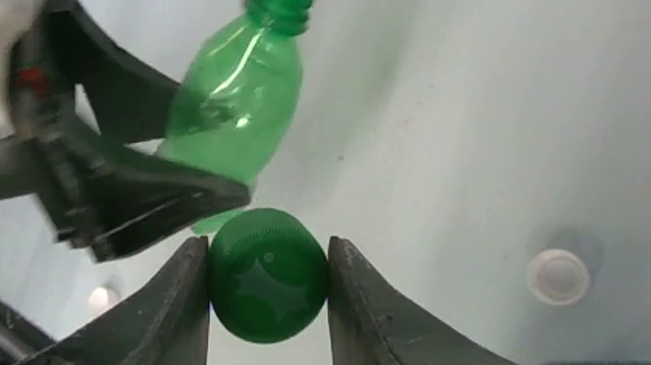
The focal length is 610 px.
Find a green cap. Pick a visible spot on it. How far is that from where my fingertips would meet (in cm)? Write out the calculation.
Where the fingertips would meet: at (270, 246), depth ≈ 14.9 cm
Green cap: at (266, 260), depth ≈ 13.7 cm
Ahead = object depth - fingertip depth = 13.7 - 14.9 = -1.2 cm
Right of the fingertips ≈ -0.1 cm
Down from the fingertips ≈ 0.2 cm
Straight-line distance = sqrt(ahead^2 + right^2 + down^2) = sqrt((-1.2)^2 + (-0.1)^2 + 0.2^2) = 1.2 cm
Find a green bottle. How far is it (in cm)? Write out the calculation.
Pixel: (232, 112)
Edges: (199, 51), (297, 95)
Size in the image = sqrt((297 - 199)^2 + (95 - 51)^2) = 107 px
True size ≈ 5.3 cm
Depth = focal length * true size / size in the image = 610 * 5.3 / 107 = 30.2 cm
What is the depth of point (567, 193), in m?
0.357
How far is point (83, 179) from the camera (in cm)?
27.0
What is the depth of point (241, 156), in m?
0.310
